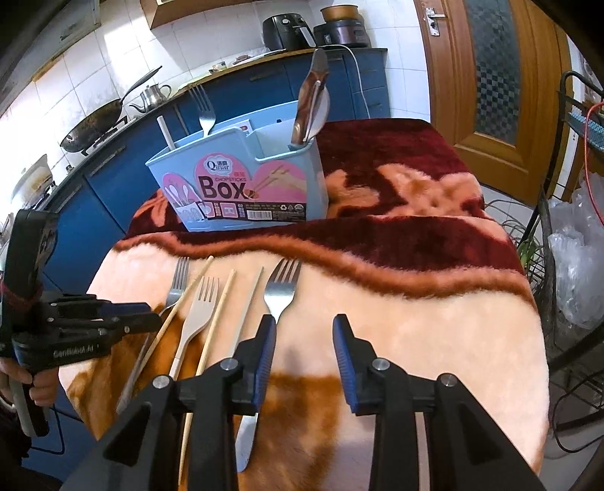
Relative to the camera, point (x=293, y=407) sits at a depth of 0.12 metres.
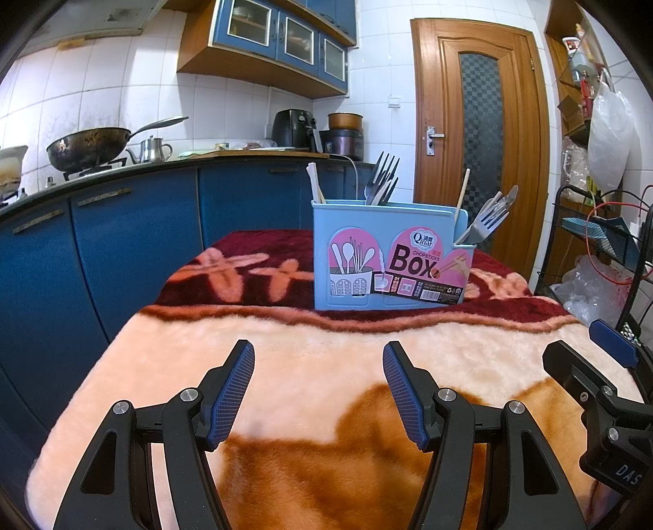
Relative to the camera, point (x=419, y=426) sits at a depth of 0.07 metres.
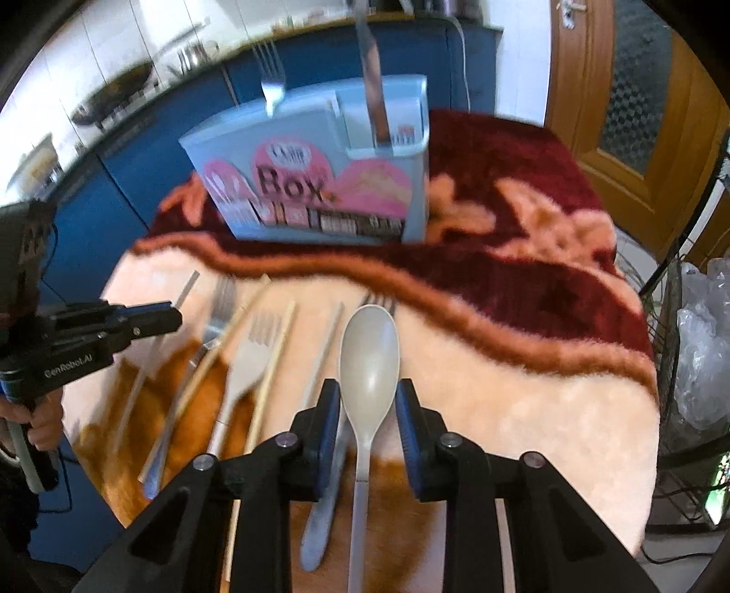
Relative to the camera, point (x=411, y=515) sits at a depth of 0.11 metres.
